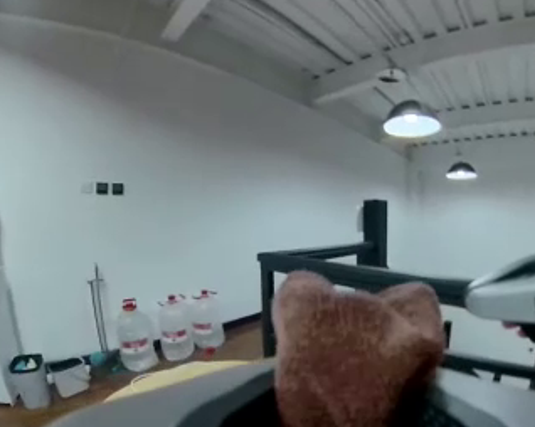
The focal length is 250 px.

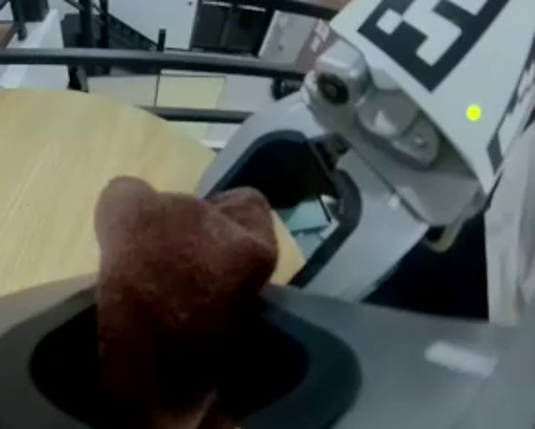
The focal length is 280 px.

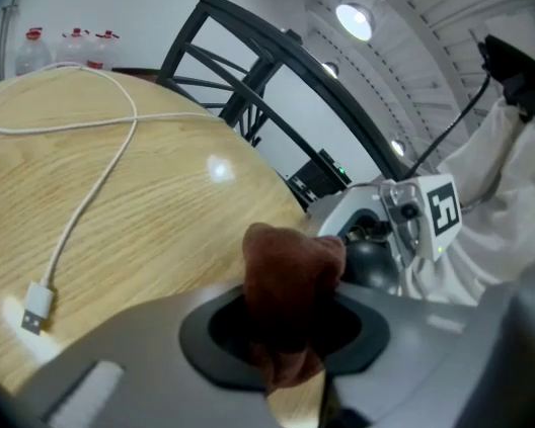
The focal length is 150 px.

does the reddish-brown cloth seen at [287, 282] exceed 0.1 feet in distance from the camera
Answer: yes
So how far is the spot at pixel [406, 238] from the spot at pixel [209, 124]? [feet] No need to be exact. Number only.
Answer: 1
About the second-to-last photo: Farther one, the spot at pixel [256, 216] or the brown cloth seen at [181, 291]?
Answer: spot at pixel [256, 216]
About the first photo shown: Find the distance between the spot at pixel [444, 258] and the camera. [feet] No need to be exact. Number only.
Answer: 10
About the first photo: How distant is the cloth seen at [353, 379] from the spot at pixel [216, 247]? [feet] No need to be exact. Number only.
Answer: 7
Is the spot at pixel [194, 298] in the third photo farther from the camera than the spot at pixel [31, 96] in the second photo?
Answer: no
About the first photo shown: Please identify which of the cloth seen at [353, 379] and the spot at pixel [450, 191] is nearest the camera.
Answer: cloth seen at [353, 379]
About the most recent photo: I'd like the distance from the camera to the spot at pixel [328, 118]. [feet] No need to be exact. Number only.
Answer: 10
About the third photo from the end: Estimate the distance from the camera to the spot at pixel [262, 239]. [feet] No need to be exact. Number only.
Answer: 7
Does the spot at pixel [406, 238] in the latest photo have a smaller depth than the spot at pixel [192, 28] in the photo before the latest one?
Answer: yes
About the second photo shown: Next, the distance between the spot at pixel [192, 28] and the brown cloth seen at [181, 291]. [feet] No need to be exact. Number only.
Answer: 14
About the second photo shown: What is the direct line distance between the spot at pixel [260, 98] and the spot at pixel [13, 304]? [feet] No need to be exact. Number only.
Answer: 14
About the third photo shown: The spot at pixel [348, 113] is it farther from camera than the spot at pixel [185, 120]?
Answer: yes
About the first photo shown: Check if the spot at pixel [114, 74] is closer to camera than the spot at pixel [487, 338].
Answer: yes
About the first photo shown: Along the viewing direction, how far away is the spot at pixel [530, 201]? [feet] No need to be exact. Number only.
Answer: 8
